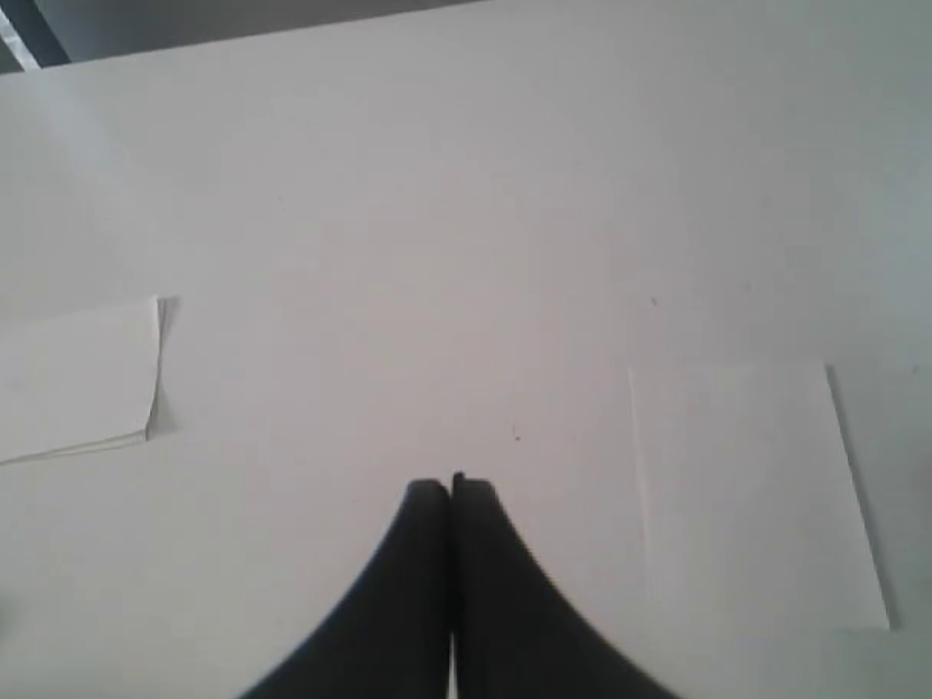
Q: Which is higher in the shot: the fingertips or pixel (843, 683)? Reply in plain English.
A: In the shot, the fingertips appear higher than pixel (843, 683).
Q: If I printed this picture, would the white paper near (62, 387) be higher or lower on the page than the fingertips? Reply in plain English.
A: The white paper near (62, 387) is higher in the picture.
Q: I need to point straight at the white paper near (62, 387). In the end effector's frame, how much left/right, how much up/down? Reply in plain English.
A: The in-plane displacement from the gripper axis to the white paper near (62, 387) amounts to 238 mm to the left and 127 mm down.
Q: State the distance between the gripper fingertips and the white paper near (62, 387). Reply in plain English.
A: The white paper near (62, 387) lies roughly 428 mm from the fingertips.
